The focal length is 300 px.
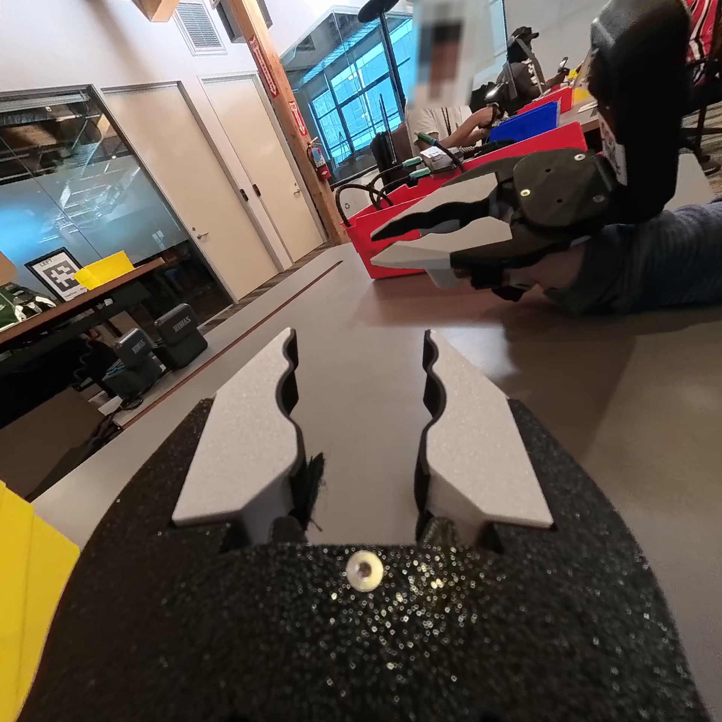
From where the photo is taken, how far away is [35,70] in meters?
2.641

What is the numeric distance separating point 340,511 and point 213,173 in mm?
4850

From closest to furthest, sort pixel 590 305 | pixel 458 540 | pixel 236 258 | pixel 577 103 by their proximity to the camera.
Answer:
pixel 458 540 → pixel 590 305 → pixel 577 103 → pixel 236 258

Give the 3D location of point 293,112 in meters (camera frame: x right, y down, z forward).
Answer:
(-0.705, -2.578, 3.144)

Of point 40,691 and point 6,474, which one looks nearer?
point 40,691

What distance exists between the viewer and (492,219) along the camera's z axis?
8.38 inches

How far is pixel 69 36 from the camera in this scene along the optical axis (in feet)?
9.169

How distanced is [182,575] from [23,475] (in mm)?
571

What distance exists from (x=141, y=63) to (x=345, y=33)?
109.02 inches

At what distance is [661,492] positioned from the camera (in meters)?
0.136

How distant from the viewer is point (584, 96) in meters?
1.832

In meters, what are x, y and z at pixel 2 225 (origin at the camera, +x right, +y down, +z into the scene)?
(-3.063, -1.158, 2.588)

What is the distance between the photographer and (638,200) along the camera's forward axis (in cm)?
18.7

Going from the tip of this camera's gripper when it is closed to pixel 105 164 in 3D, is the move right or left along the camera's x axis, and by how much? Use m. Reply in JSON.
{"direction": "left", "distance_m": 2.611}

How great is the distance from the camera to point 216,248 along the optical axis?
13.008ft

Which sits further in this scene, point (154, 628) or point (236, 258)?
point (236, 258)

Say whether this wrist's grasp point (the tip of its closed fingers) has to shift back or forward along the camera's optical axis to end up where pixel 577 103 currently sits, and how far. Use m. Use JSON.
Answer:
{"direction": "forward", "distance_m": 1.675}

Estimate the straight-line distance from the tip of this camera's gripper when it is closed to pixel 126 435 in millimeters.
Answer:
407

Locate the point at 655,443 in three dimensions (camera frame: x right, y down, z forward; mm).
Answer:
(148, 42, 152)

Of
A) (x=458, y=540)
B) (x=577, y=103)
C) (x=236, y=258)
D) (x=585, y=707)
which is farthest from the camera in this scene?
(x=236, y=258)

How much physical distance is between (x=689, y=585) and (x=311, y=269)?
2.575 ft

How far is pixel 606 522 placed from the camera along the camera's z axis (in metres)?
0.061

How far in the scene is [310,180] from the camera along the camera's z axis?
11.398 feet

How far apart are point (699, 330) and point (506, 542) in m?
0.242

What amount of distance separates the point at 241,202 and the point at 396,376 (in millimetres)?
4808

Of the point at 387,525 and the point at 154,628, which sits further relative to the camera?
the point at 387,525

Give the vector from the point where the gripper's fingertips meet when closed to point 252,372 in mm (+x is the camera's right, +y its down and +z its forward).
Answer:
(-37, 19, -50)
